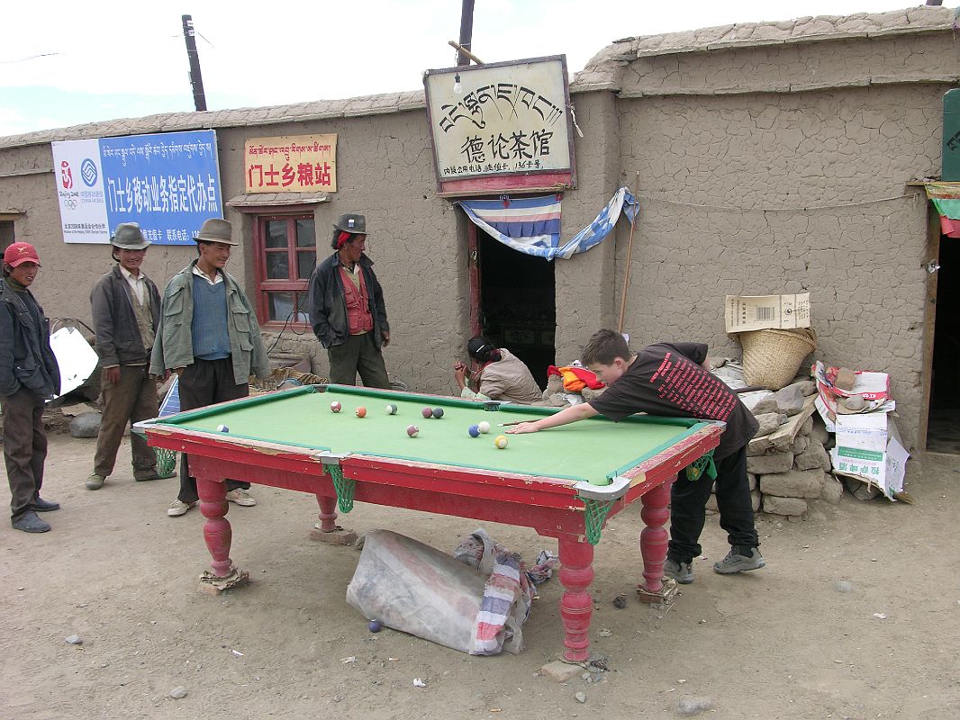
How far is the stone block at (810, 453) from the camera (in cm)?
535.5
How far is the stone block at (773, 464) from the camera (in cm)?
526.6
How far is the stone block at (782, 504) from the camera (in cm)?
525.4
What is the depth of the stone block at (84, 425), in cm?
795.3
